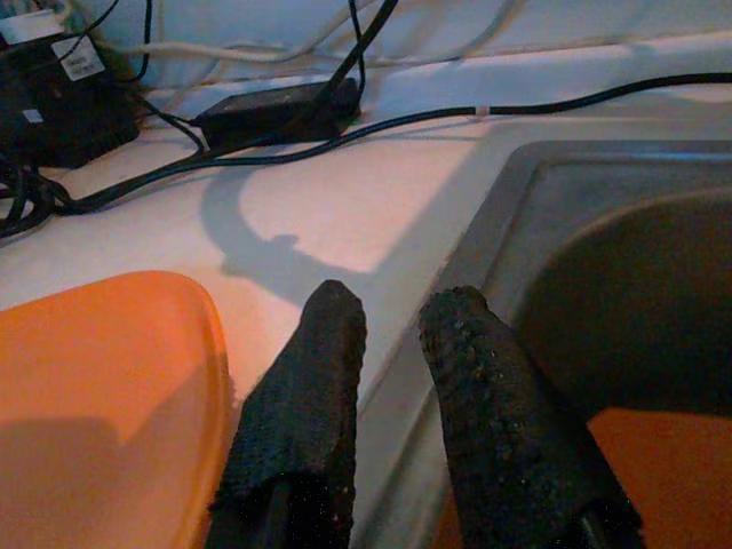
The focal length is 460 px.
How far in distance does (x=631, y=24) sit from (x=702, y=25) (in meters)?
0.036

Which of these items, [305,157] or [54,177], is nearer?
[305,157]

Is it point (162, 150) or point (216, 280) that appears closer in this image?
point (216, 280)

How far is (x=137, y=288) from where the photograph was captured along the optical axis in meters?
0.210

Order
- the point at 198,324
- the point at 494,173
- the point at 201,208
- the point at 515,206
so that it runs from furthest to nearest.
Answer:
the point at 201,208 → the point at 494,173 → the point at 515,206 → the point at 198,324

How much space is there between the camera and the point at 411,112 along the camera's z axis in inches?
14.08

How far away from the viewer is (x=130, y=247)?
29.4 cm

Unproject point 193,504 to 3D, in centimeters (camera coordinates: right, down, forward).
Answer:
(-4.5, 6.3, 12.3)

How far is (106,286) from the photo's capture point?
0.217m

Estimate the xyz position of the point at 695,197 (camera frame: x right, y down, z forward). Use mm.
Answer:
(153, -34, 208)

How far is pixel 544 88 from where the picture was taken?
311 mm

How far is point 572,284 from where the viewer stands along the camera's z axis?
7.64 inches

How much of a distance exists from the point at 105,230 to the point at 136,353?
177 mm

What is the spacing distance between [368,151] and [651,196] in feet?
0.599

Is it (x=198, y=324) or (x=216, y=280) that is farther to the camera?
(x=216, y=280)

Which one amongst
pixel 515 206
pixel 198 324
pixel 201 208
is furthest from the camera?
pixel 201 208

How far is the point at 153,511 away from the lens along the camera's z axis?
12.8 cm

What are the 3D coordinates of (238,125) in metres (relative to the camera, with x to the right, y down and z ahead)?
(-0.105, -0.124, 0.387)

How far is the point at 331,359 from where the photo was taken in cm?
7.4

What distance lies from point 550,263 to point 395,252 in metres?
0.071

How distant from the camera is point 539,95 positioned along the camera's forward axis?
0.314 meters

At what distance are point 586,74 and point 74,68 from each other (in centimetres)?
45.4

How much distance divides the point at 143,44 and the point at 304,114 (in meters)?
0.231
